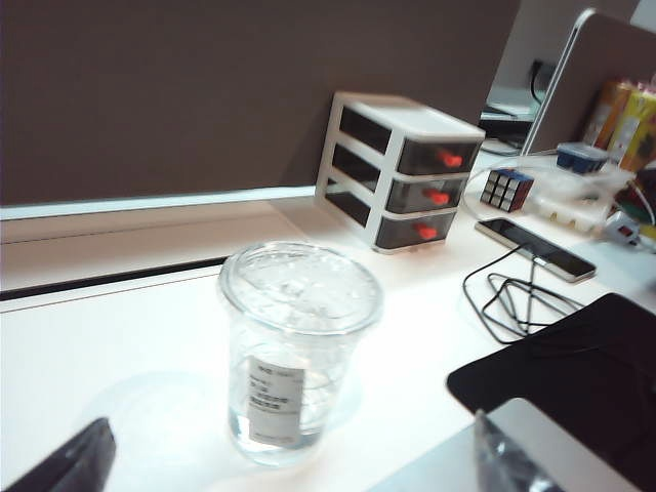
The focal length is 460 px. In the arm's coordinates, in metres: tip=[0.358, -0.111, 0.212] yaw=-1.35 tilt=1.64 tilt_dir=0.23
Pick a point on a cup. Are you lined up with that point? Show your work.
Cup: pixel (298, 350)
Spot straight below the gripper: below the image
Offset right in the image ≈ -0.001 m
Offset up in the image ≈ 0.123 m
Image right, in the arm's axes = (cos(yaw), sin(yaw)) = (cos(-1.35), sin(-1.35)) = (0.219, -0.976)
Image up, in the arm's axes = (-sin(yaw), cos(yaw)) = (0.976, 0.219)
Move = offset right × image right + offset up × image up = -0.001 × (0.219, -0.976) + 0.123 × (0.976, 0.219) = (0.120, 0.028) m
Goal = tip + move = (0.358, -0.111) + (0.120, 0.028) = (0.478, -0.083) m
Length of the move = √(0.120² + 0.028²) = 0.123 m
Lined up (within 0.02 m)? 0.123 ≥ 0.02, so no
